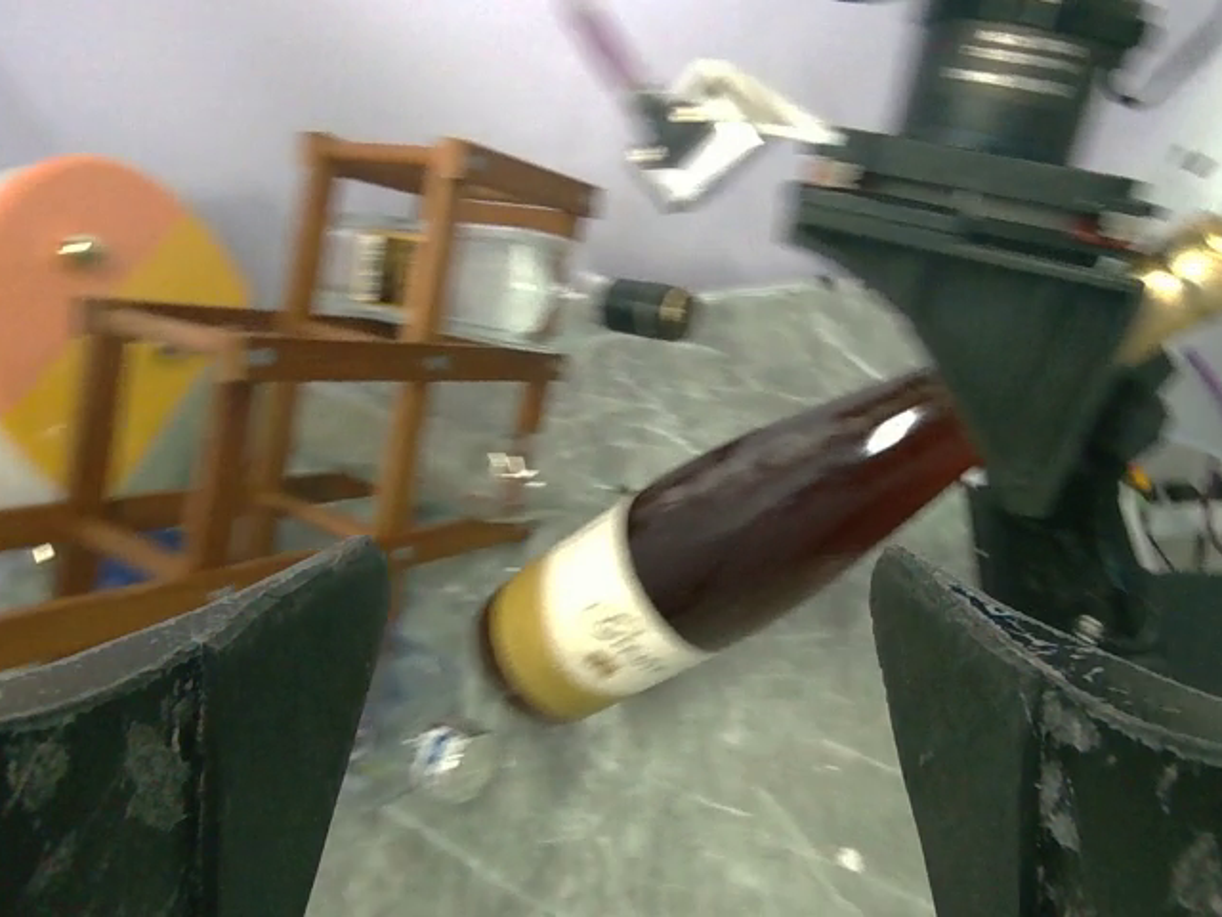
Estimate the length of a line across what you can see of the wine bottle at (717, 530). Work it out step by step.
Physical size ≈ 6.7 cm
Edge pixels: (681, 467), (769, 621)
Apparent size = √((769 - 681)² + (621 - 467)²) = 177 px
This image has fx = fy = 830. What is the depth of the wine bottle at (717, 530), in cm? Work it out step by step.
Distance = focal length · physical size / apparent size = 830 · 6.7 / 177 = 31.4 cm
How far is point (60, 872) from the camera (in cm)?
6.9
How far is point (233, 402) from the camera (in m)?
0.34
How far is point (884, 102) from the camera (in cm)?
59.3
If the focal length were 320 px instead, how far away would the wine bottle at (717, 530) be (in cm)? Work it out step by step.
Distance = focal length · physical size / apparent size = 320 · 6.7 / 177 = 12.1 cm
